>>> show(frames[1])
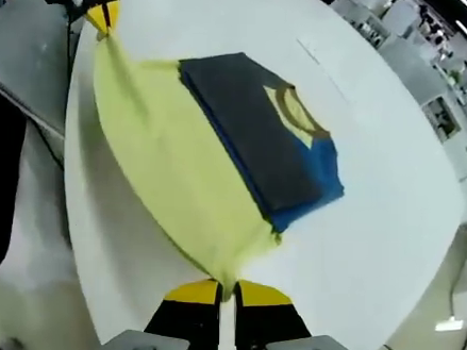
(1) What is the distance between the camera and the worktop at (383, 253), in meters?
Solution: Approximately 0.321m
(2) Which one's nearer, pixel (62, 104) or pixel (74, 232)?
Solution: Pixel (74, 232)
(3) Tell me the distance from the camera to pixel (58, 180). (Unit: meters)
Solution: Approximately 0.291m
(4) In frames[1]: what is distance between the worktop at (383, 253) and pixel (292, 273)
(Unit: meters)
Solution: Approximately 0.202m
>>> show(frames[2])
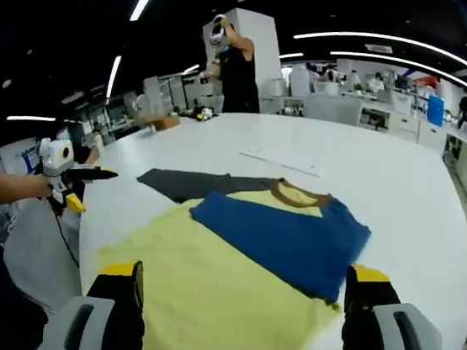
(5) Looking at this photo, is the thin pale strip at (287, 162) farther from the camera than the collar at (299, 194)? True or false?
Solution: True
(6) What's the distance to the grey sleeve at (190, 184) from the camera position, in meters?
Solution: Approximately 0.464m
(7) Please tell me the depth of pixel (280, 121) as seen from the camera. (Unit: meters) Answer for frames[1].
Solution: Approximately 0.362m
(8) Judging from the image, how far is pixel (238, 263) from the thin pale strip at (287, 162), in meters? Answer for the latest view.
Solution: Approximately 0.347m
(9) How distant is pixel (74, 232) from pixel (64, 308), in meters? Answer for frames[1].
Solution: Approximately 0.170m
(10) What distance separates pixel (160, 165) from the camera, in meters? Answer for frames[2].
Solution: Approximately 0.646m
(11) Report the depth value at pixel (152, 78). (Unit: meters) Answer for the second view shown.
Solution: Approximately 4.530m
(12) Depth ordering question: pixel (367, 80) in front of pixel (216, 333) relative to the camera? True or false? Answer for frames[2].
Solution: False
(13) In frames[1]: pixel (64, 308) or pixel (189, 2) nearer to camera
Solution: Pixel (64, 308)
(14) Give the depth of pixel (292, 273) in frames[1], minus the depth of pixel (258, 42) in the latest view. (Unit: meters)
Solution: -2.311m
